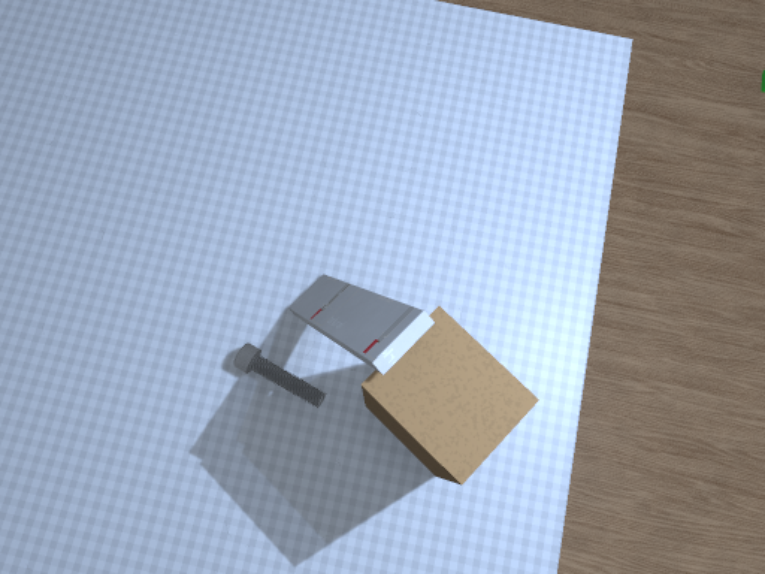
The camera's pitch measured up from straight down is 15°.
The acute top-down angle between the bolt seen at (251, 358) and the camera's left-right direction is 29°.
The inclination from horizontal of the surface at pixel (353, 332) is 60°.
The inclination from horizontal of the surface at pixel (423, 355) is 0°.
